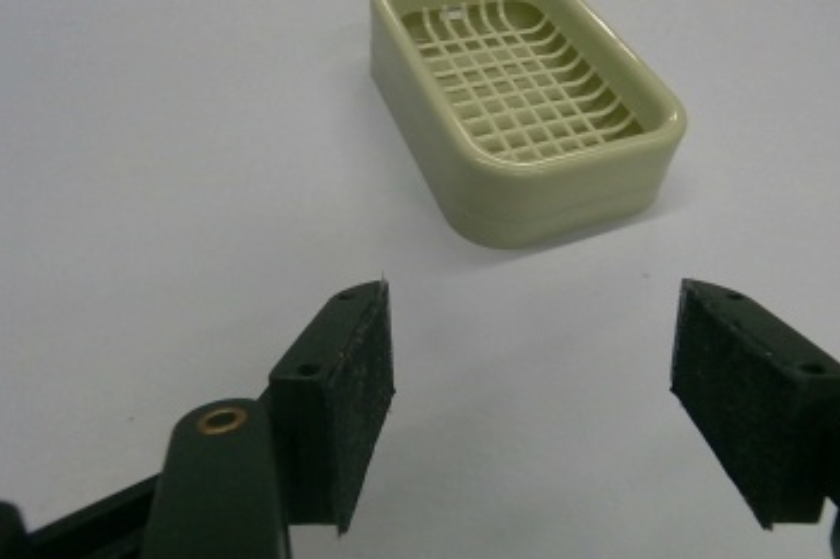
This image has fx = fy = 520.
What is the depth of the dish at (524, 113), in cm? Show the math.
Actual size ≈ 10.4 cm
Edges: (397, 124), (685, 124)
Size in pixels = 685 − 397 = 288 px
Distance = focal length × actual size ÷ size in pixels = 520 × 10.4 ÷ 288 = 18.8 cm
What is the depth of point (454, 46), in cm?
21.7
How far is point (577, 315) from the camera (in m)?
0.167
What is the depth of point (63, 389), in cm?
13.8
